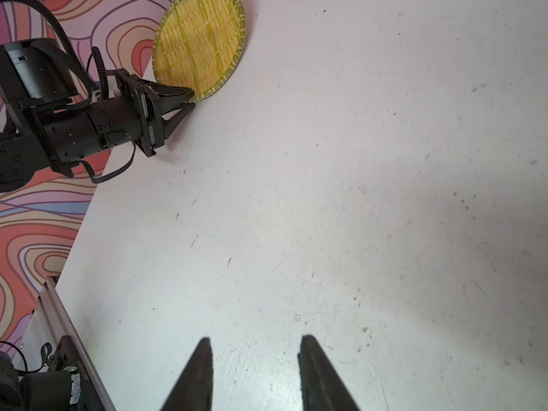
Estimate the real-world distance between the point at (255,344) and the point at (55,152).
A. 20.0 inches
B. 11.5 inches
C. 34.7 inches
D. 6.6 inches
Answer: B
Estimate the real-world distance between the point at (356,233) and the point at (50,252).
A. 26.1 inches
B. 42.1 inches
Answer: A
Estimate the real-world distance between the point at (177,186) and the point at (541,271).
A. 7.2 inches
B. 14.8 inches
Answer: B
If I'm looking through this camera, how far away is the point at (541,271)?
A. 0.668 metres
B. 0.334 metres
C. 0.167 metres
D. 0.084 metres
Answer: C
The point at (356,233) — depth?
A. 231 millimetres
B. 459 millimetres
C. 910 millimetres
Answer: A
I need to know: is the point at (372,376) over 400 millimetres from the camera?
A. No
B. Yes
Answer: A
